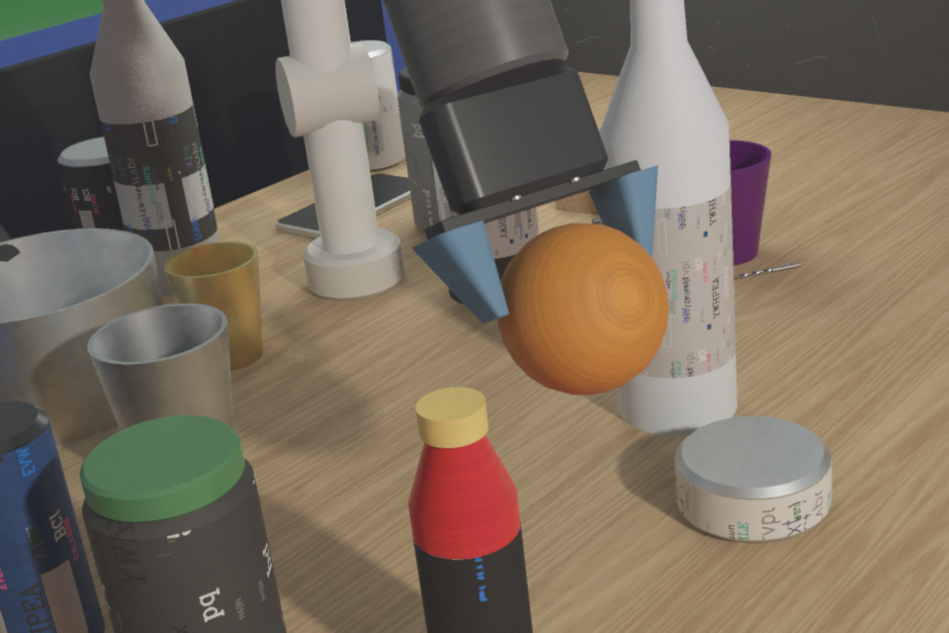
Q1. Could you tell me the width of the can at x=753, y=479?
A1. 3.2 in

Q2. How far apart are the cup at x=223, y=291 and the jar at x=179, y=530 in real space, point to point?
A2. 15.7 in

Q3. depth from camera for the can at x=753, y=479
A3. 28.2 in

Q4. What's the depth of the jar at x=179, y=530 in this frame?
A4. 22.6 in

